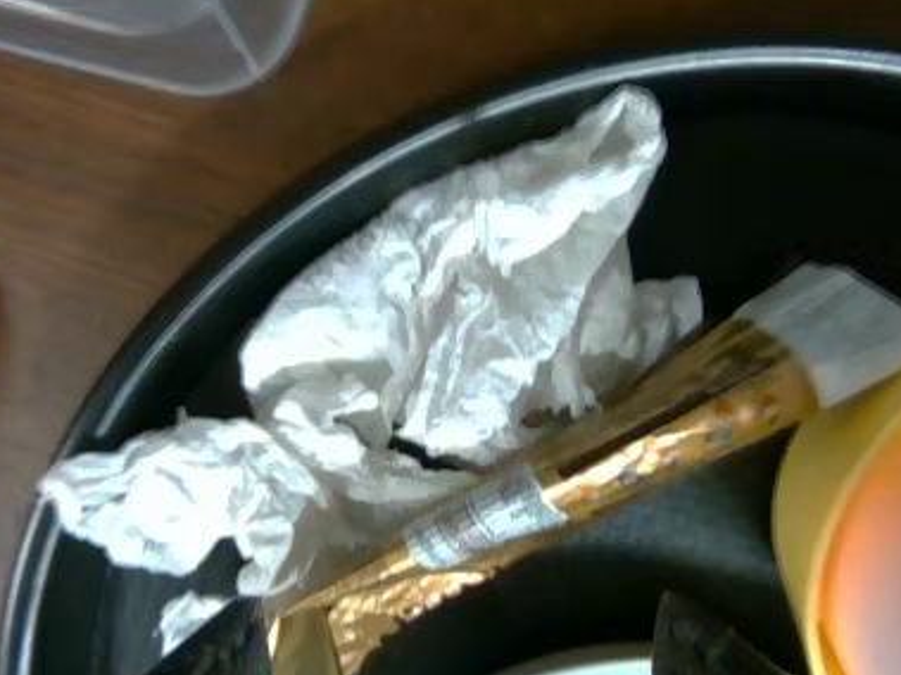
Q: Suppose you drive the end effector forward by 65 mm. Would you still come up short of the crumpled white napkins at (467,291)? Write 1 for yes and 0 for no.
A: 1
